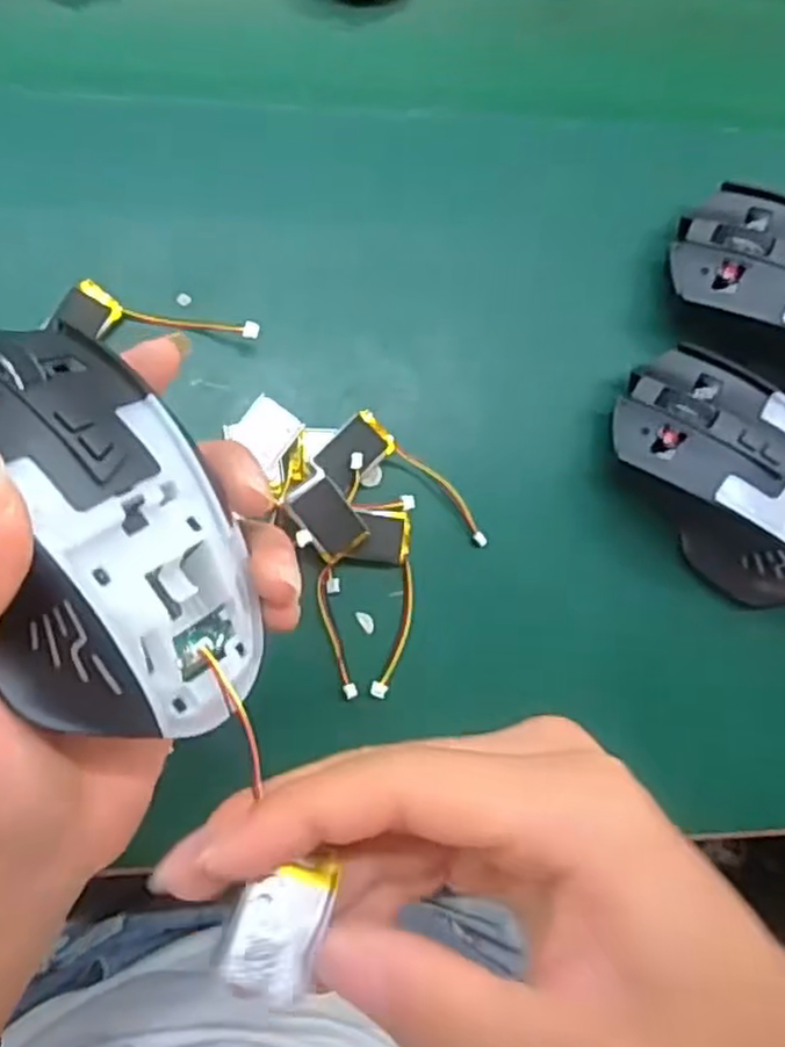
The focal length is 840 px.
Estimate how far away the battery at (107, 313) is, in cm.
32.7
